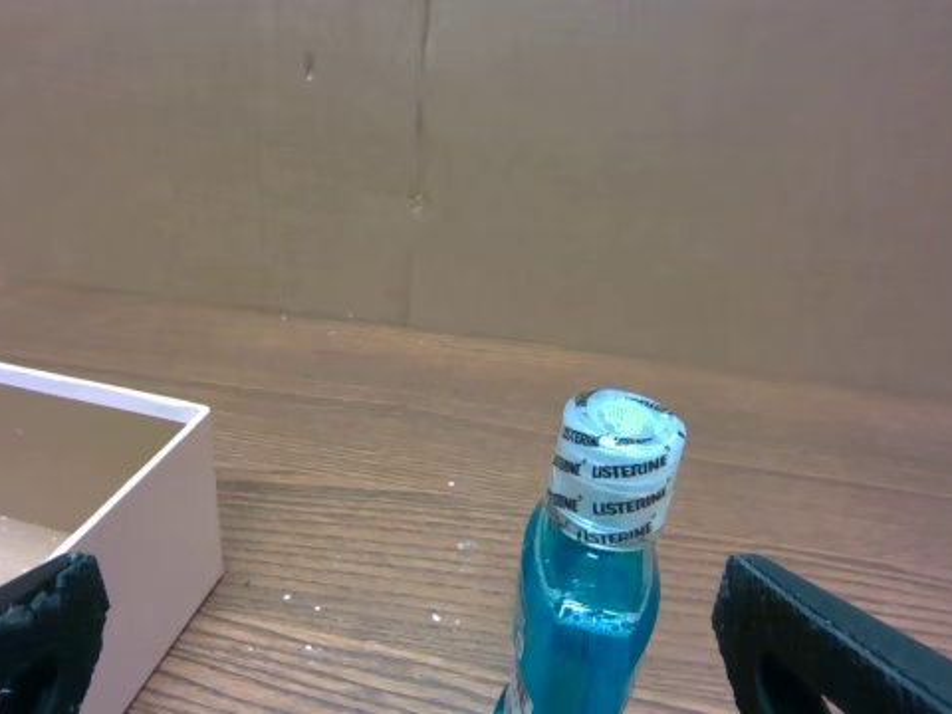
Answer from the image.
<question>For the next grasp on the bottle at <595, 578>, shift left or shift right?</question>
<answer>Right</answer>
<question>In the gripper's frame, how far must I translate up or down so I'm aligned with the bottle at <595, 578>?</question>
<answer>Down by 4.9 cm</answer>
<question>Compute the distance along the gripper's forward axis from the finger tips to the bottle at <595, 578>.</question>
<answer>5.4 cm</answer>
